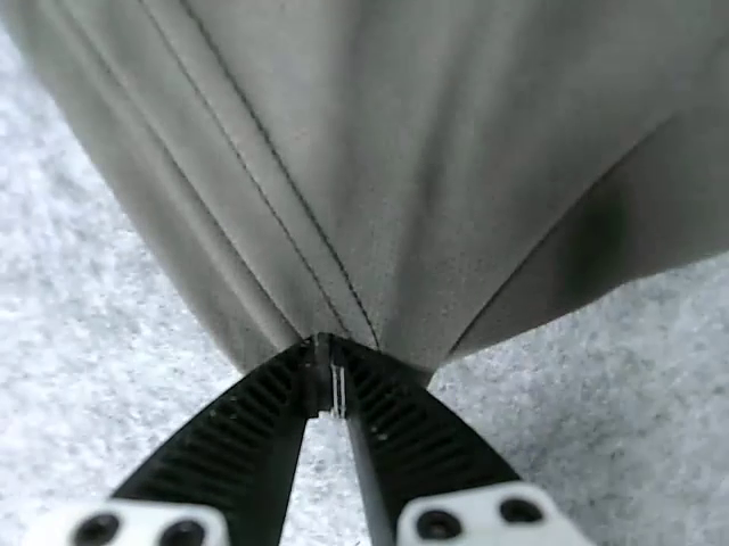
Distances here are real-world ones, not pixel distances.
Measure the spot at 317,67 to the spot at 320,463, straight line.
around 10.4 cm
please estimate depth for the spot at 235,154
around 10.7 cm
Is the spot at 317,67 at less than 20 cm from the camera?
yes
How far away does the spot at 257,141 sit from the point where this was shot?
around 10.6 cm
Tell me how far into the scene the spot at 432,160 sits, measured from the camera.
around 11.0 cm
